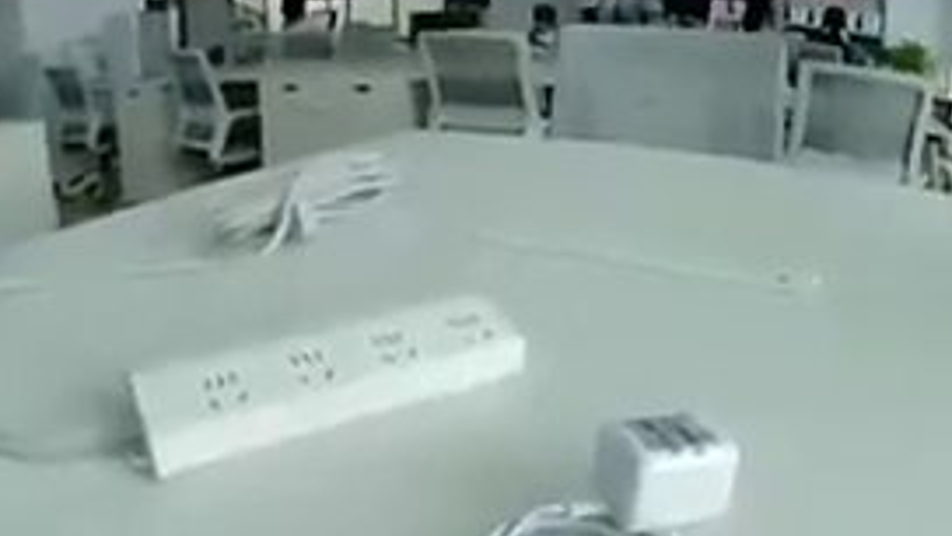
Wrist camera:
Left or right: which way does the charger travel to reach the power strip in this shot?
left
Is the power strip small enough across to fit between gripper fingers set to 2 cm? Answer yes or no.
no
Looking at the picture, is the power strip down or up from the charger? Just say which.
up
